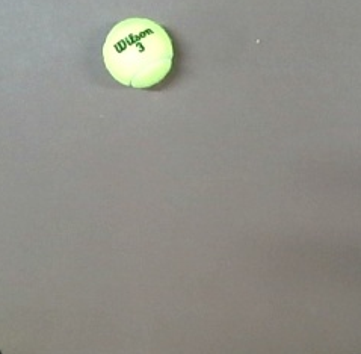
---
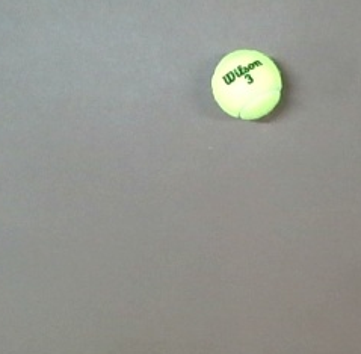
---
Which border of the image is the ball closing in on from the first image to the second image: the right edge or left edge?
right edge

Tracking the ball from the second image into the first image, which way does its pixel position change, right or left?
left

